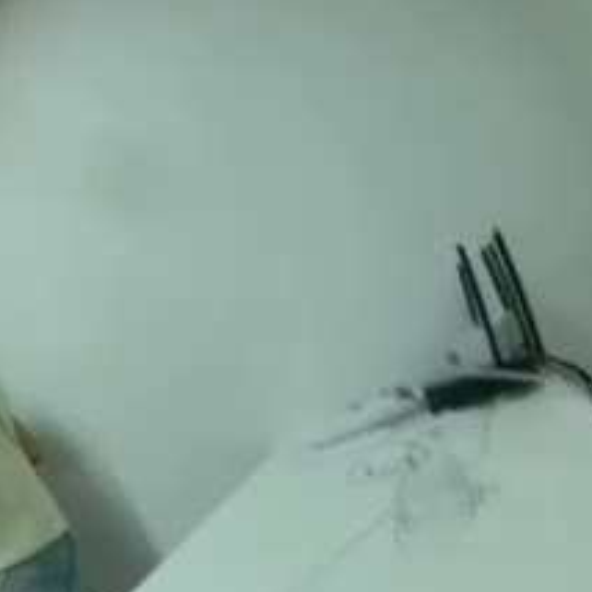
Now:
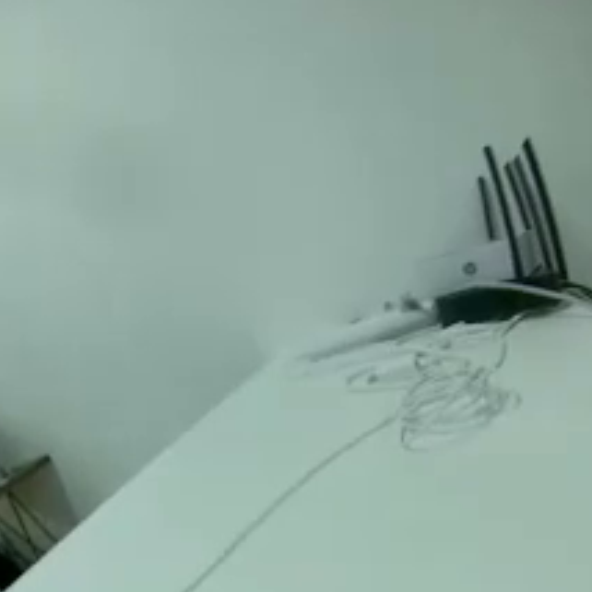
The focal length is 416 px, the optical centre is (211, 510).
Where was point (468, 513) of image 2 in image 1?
out of view
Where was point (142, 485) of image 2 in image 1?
[164, 575]
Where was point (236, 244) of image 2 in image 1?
[242, 343]
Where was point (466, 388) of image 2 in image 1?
[450, 484]
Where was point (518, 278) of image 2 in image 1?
[497, 364]
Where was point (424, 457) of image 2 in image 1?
[411, 549]
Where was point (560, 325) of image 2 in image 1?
[538, 406]
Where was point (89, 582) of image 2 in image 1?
out of view
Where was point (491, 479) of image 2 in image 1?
[465, 568]
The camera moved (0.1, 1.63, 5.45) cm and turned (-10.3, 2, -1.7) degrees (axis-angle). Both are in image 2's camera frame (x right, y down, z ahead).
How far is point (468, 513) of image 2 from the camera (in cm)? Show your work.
In image 1: out of view, so can't triangulate
Estimated depth ≈ 21.7 cm
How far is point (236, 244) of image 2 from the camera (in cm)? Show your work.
In image 1: (242, 343)
Lens distortion: too large to triangulate
Estimated depth ≈ 81.9 cm
